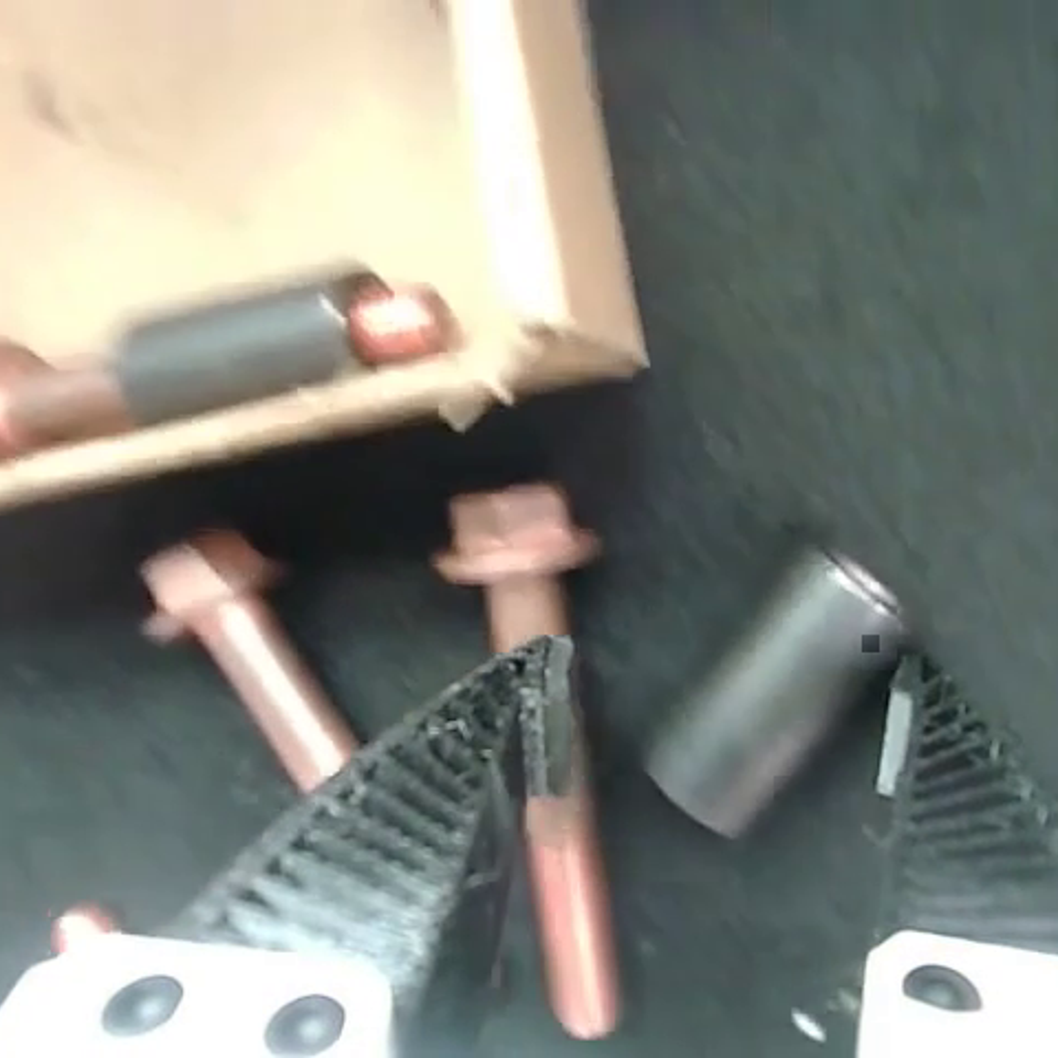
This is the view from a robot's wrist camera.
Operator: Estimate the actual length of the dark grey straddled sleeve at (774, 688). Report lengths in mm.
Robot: 38mm.
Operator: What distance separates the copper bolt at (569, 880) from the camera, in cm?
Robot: 13.1cm.
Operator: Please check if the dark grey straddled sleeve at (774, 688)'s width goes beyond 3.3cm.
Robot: No.
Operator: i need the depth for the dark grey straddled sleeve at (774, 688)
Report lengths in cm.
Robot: 12.4cm.
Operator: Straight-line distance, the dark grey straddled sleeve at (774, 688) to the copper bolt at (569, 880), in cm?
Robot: 3.7cm.
